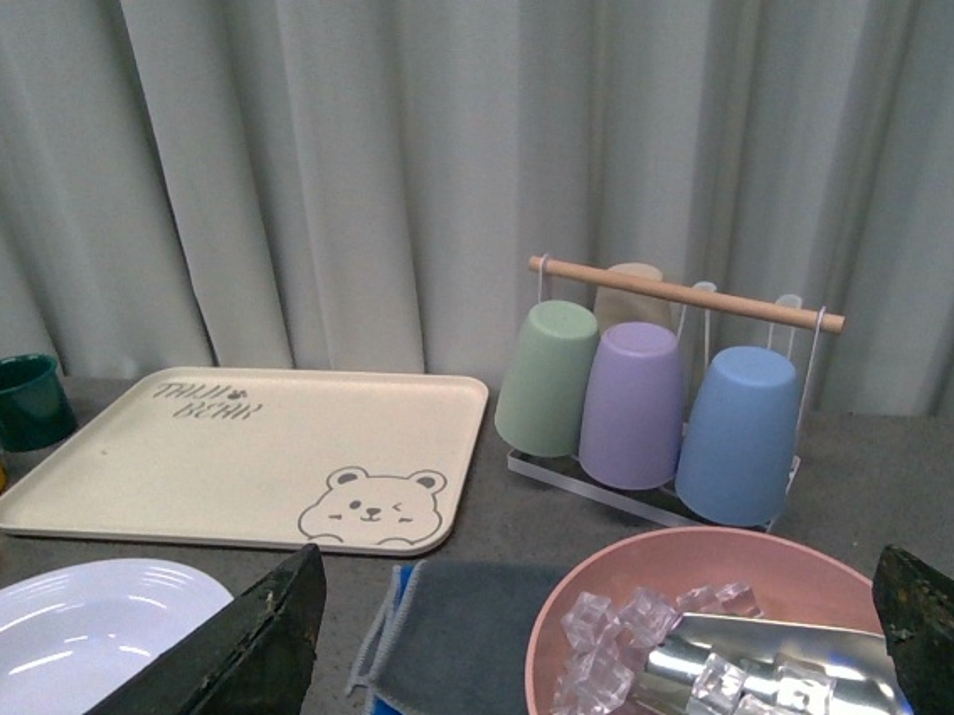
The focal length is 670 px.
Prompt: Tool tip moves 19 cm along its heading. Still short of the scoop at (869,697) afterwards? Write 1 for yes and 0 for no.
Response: 0

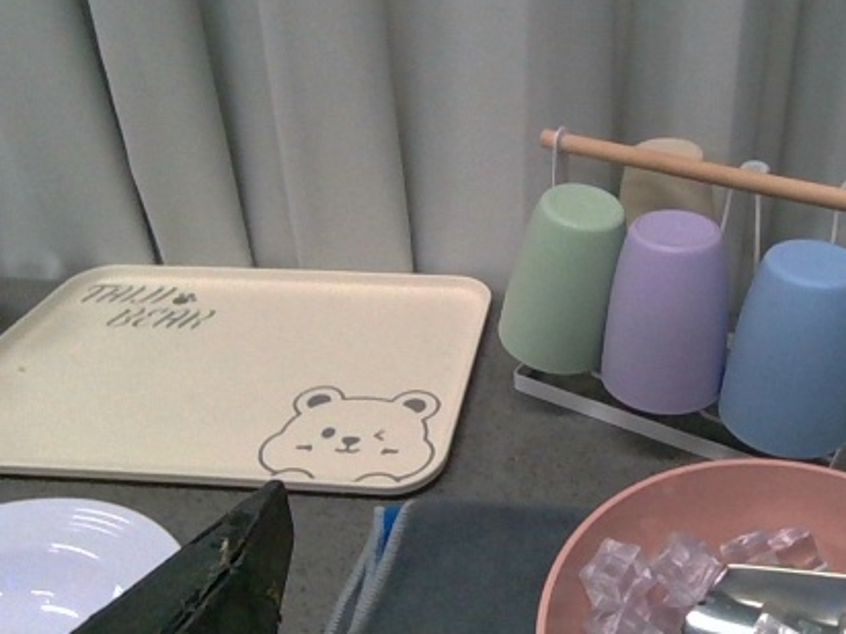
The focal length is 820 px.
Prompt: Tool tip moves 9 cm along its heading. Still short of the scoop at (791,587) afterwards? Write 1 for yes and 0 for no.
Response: 1

